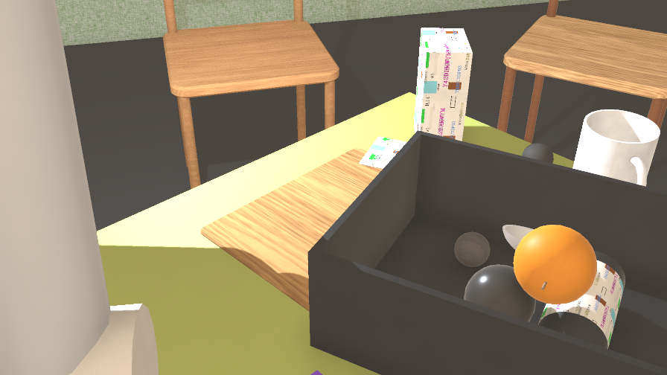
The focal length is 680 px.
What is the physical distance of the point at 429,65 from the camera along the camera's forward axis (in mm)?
911

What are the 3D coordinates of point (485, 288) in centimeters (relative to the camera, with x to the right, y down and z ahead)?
(14.0, 9.3, 62.2)

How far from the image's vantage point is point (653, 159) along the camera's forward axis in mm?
2277

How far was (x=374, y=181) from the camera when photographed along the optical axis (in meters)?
0.707

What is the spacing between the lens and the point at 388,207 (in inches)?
29.72

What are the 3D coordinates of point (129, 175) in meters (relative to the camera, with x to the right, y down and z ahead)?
(-0.663, -0.040, 2.191)

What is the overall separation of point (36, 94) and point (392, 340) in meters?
0.392

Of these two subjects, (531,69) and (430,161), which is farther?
(531,69)

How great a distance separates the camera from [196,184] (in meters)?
1.833

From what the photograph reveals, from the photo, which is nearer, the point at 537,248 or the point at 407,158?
the point at 537,248

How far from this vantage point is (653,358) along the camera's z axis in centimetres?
65.9

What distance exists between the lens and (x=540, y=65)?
70.63 inches

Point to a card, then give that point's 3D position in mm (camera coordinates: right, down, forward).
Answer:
[382, 152], at (72, -52, 993)

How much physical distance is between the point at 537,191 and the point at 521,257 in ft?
0.600

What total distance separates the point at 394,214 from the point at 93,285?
0.448 metres

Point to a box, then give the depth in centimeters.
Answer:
(442, 82), 92.5 centimeters

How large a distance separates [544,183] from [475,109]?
1885 millimetres

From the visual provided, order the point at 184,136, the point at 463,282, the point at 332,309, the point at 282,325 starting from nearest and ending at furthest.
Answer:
the point at 332,309 → the point at 282,325 → the point at 463,282 → the point at 184,136

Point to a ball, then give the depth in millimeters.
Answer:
(472, 249), 748 millimeters

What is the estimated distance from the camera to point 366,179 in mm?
932
